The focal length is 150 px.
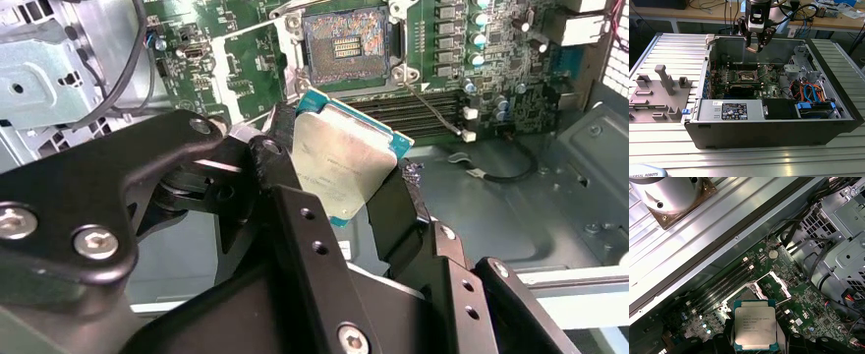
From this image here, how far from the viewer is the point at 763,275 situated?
289 millimetres

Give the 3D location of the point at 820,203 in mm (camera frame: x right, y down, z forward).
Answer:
(123, -107, 242)

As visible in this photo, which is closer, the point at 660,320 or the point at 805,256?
the point at 660,320

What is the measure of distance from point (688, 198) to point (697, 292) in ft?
0.668

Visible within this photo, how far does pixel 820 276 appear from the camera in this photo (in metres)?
0.322

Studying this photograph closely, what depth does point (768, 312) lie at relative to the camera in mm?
147

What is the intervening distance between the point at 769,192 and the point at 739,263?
0.584 feet

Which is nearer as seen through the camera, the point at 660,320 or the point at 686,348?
the point at 686,348

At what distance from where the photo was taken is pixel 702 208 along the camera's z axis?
33.4cm

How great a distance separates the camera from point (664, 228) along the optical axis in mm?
329

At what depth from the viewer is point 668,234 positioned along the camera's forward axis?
1.094 feet

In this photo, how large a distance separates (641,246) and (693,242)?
4.77 inches

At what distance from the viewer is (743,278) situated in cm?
31.2

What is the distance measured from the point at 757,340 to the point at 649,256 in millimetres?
316

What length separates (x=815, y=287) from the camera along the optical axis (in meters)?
0.301

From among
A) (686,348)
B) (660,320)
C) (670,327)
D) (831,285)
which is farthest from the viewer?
(831,285)

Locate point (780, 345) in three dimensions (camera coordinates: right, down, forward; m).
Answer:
(0.028, 0.066, 0.121)

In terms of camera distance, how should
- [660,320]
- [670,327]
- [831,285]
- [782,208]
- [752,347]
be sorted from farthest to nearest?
[831,285] → [670,327] → [660,320] → [782,208] → [752,347]

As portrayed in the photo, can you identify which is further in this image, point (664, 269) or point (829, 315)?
point (664, 269)

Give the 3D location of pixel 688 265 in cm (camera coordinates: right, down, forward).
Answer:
(-6.6, -0.2, 16.6)

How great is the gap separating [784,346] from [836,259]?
0.182 metres

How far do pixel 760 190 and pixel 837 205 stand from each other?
0.557 feet

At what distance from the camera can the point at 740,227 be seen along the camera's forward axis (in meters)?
0.168
